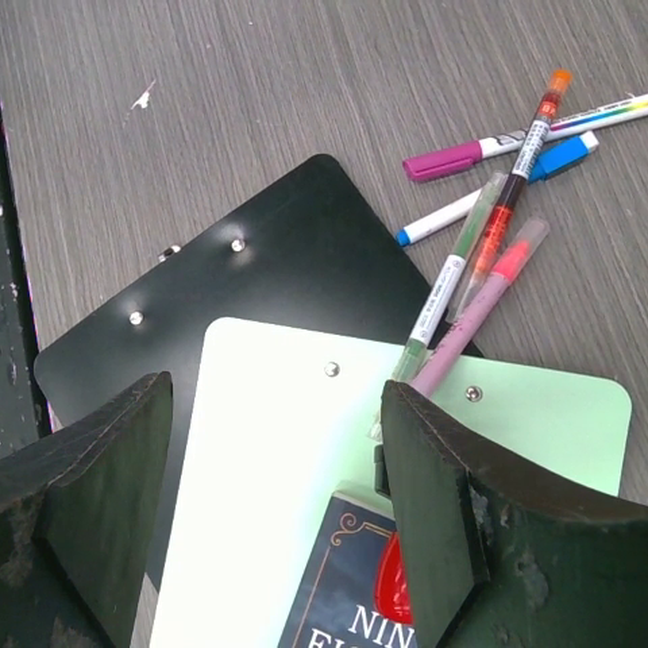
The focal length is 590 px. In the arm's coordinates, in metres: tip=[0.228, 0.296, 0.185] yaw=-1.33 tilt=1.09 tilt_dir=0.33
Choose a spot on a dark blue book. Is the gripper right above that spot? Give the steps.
Dark blue book: pixel (334, 617)
Where the gripper would land: (332, 420)
Offset right in the image ≈ 0.000 m
Offset up in the image ≈ -0.095 m
Image right, in the arm's axes = (cos(yaw), sin(yaw)) = (cos(-1.33), sin(-1.33)) = (0.238, -0.971)
Image up, in the arm's axes = (-sin(yaw), cos(yaw)) = (0.971, 0.238)
Move = offset right × image right + offset up × image up = 0.000 × (0.238, -0.971) + (-0.095) × (0.971, 0.238) = (-0.092, -0.023) m
Goal = tip + move = (0.228, 0.296) + (-0.092, -0.023) = (0.136, 0.273) m
Distance to move = √((-0.092)² + (-0.023)²) = 0.095 m
Lined up (within 0.02 m)? 0.095 ≥ 0.02, so no
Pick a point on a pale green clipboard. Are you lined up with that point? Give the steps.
Pale green clipboard: pixel (278, 448)
Where the gripper would land: (332, 420)
Offset right in the image ≈ -0.028 m
Offset up in the image ≈ -0.015 m
Image right, in the arm's axes = (cos(yaw), sin(yaw)) = (cos(-1.33), sin(-1.33)) = (0.238, -0.971)
Image up, in the arm's axes = (-sin(yaw), cos(yaw)) = (0.971, 0.238)
Move = offset right × image right + offset up × image up = -0.028 × (0.238, -0.971) + (-0.015) × (0.971, 0.238) = (-0.021, 0.024) m
Goal = tip + move = (0.228, 0.296) + (-0.021, 0.024) = (0.207, 0.320) m
Distance to move = √((-0.021)² + 0.024²) = 0.032 m
Lined up (within 0.02 m)? 0.032 ≥ 0.02, so no
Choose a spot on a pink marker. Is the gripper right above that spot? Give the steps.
Pink marker: pixel (505, 270)
Where the gripper would land: (332, 420)
Offset right in the image ≈ 0.090 m
Offset up in the image ≈ 0.074 m
Image right, in the arm's axes = (cos(yaw), sin(yaw)) = (cos(-1.33), sin(-1.33)) = (0.238, -0.971)
Image up, in the arm's axes = (-sin(yaw), cos(yaw)) = (0.971, 0.238)
Move = offset right × image right + offset up × image up = 0.090 × (0.238, -0.971) + 0.074 × (0.971, 0.238) = (0.093, -0.070) m
Goal = tip + move = (0.228, 0.296) + (0.093, -0.070) = (0.321, 0.226) m
Distance to move = √(0.093² + (-0.070)²) = 0.116 m
Lined up (within 0.02 m)? 0.116 ≥ 0.02, so no
